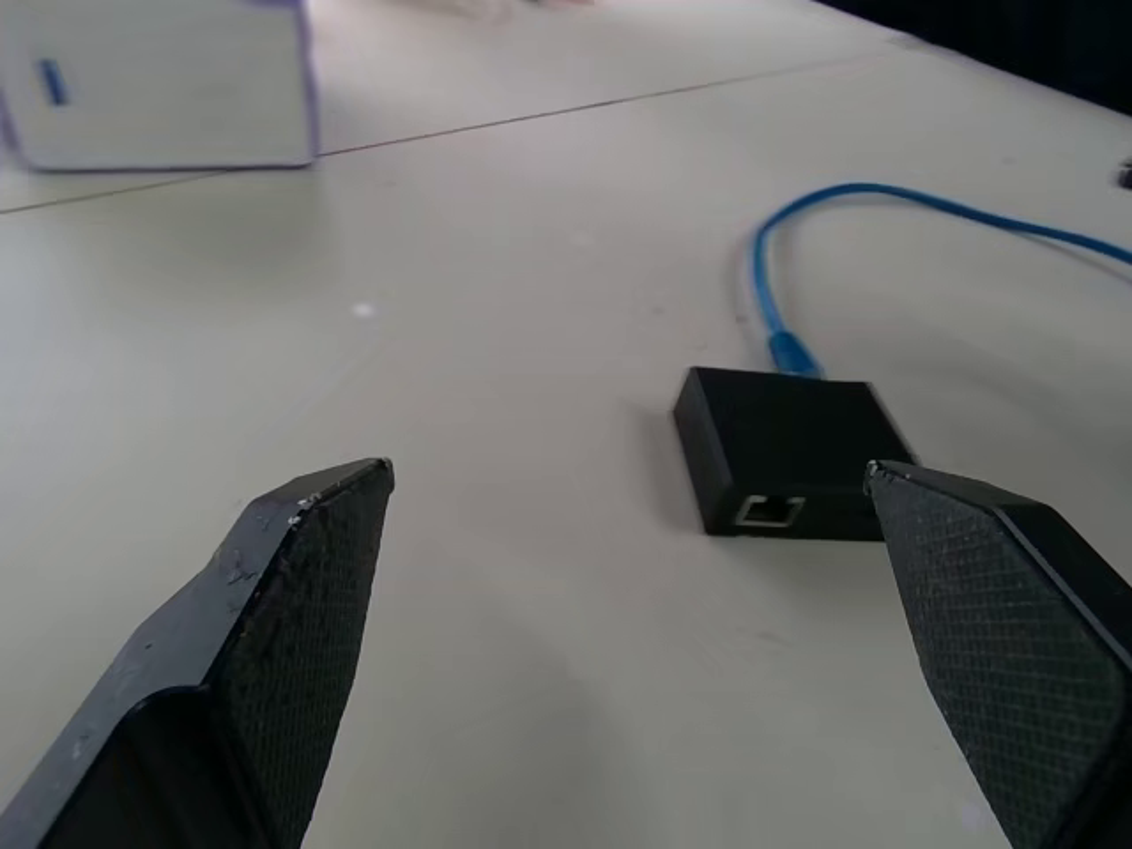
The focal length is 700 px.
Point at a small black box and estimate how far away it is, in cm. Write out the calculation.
Location: (780, 446)
Edges: (683, 450), (913, 459)
Size in the image = √((913 - 683)² + (459 - 450)²) = 230 px
Actual size ≈ 5.8 cm
Distance = focal length · actual size / size in the image = 700 · 5.8 / 230 = 17.7 cm
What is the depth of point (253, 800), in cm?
6.1
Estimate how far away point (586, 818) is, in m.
0.105
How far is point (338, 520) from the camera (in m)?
0.080
